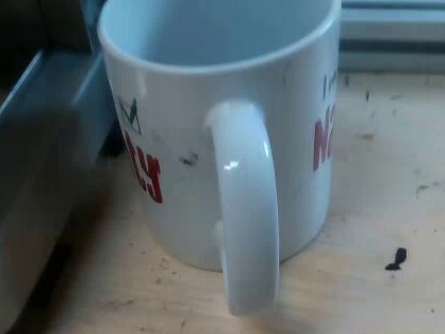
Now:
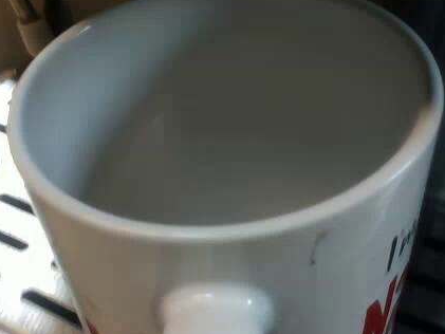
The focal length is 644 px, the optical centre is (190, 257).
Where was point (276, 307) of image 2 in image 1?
moved
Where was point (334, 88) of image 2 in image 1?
out of view
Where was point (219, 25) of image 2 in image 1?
out of view
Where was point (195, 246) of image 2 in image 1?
moved
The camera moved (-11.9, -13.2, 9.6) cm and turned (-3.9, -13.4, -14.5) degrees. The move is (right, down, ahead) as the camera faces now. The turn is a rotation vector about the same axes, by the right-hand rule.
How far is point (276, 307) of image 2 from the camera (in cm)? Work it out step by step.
Same point in image 1: it moved, so can't triangulate
Depth ≈ 11.3 cm
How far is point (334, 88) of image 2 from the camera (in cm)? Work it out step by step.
Same point in image 1: out of view, so can't triangulate
Depth ≈ 15.5 cm
